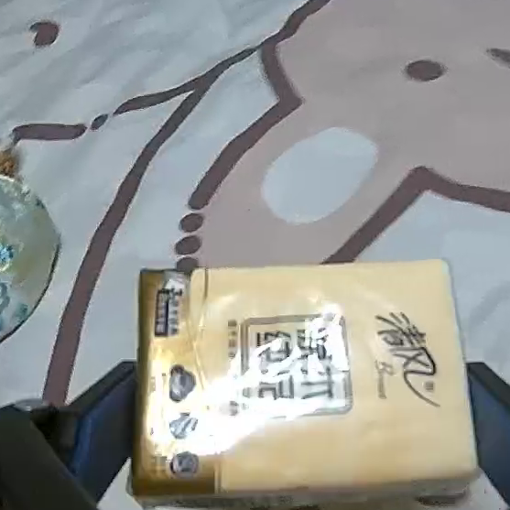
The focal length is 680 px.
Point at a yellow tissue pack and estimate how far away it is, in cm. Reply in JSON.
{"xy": [286, 382], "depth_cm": 12.4}
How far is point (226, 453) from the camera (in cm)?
11.7
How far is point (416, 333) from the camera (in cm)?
13.0
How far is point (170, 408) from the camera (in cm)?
12.2
